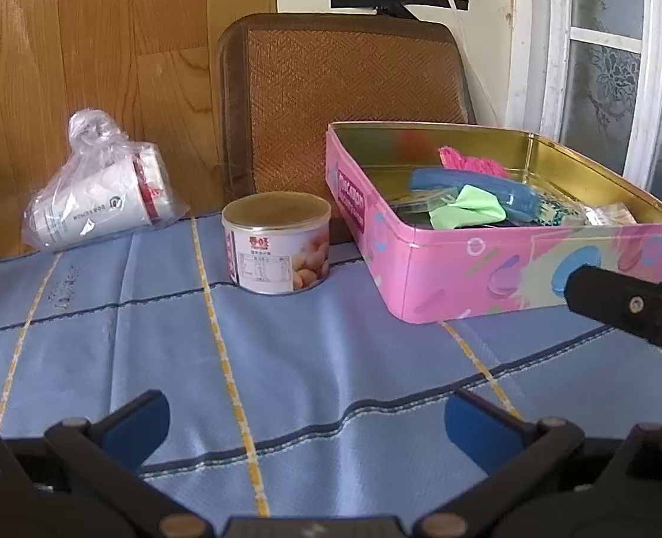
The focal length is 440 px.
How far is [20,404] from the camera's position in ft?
0.69

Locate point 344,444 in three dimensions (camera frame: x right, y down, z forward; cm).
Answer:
(0.7, 8.6, 20.3)

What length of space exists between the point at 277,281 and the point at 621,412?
25.1cm

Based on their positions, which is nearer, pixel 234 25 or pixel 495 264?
pixel 495 264

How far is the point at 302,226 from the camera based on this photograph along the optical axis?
0.30 m

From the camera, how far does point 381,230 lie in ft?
0.98

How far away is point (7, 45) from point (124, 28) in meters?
0.14

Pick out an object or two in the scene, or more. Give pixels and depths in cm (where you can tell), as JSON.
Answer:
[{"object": "round can", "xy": [277, 243], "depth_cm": 30.2}, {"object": "pink cloth", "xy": [472, 161]}, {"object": "pink tin box", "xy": [528, 269], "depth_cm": 28.2}]

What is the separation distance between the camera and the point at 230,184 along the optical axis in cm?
50.6

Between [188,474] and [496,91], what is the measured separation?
71.7 centimetres

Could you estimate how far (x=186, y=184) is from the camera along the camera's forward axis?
1.693ft

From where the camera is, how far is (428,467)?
7.57 inches

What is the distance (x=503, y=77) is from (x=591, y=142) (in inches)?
7.27

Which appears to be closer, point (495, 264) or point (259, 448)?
point (259, 448)

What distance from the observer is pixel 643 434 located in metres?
0.07

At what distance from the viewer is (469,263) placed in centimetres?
27.1

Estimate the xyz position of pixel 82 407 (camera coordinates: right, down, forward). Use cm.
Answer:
(-14.3, 7.9, 21.4)
